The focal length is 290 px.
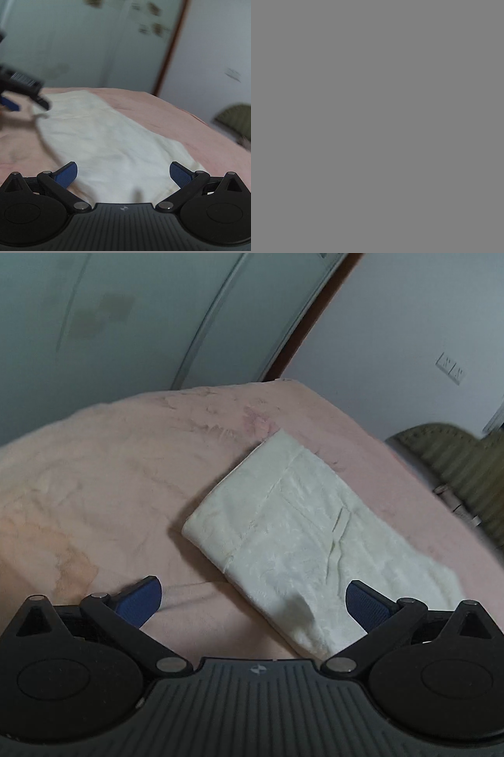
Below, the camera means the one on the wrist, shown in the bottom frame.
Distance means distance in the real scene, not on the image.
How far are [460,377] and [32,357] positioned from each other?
1841 mm

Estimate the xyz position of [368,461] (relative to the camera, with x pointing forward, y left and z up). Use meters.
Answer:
(0.578, -0.248, 0.094)

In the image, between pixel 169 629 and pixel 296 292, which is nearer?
pixel 169 629

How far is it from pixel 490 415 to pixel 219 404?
1.688 metres

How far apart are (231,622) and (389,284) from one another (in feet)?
5.977

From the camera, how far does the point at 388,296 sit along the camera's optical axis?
3.857 ft

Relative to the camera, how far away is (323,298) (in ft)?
4.259

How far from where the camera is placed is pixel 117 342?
575 mm

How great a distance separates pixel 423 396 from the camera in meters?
1.335

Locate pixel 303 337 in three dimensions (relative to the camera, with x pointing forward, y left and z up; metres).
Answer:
(1.459, -0.294, 0.975)

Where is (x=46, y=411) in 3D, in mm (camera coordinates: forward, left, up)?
(524, 478, 220)

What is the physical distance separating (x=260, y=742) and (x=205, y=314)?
975 mm

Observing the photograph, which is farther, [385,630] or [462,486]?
[462,486]

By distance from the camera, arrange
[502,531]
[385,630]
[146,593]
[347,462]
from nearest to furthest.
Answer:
[385,630] < [146,593] < [347,462] < [502,531]

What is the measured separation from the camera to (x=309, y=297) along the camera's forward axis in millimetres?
1253

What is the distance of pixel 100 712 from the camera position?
0.044m

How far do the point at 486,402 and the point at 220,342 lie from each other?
57.87 inches

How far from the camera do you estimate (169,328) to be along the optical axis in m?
0.689

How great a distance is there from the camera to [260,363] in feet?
4.633

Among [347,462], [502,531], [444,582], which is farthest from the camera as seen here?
[502,531]

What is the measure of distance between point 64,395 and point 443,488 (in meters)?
1.727

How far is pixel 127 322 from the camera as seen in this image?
55.4cm
